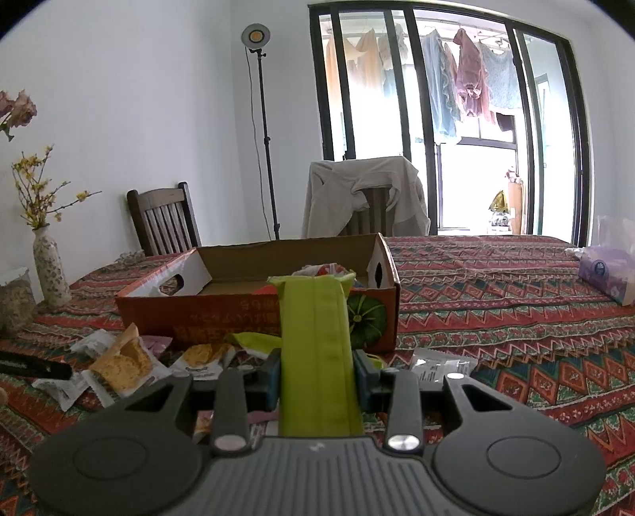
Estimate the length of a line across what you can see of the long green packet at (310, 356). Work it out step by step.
Actual span ≈ 2.9 cm
Opposite edges: (280, 358), (352, 354)
Apparent span = √((352 - 280)² + (358 - 354)²) = 72 px
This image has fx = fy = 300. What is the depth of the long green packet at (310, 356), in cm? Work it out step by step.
Distance = focal length · actual span / apparent span = 300 · 2.9 / 72 = 12.1 cm
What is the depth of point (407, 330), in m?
0.318
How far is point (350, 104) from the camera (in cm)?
178.5
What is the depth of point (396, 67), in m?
1.669
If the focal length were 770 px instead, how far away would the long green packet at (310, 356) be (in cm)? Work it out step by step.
Distance = focal length · actual span / apparent span = 770 · 2.9 / 72 = 31.0 cm
